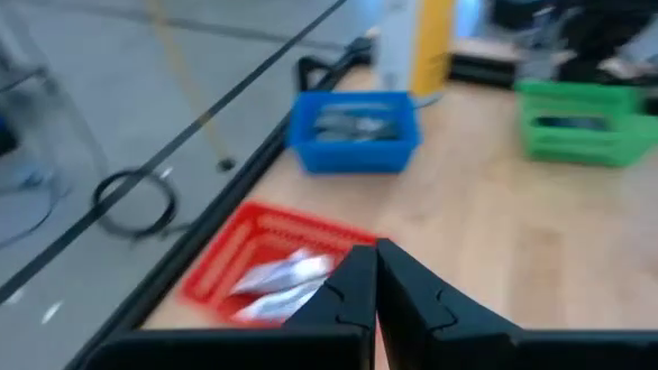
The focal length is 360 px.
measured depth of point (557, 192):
42.1 cm
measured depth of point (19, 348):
110.1 cm
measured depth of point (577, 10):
48.1 cm
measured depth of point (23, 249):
136.5 cm
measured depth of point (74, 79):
232.5 cm
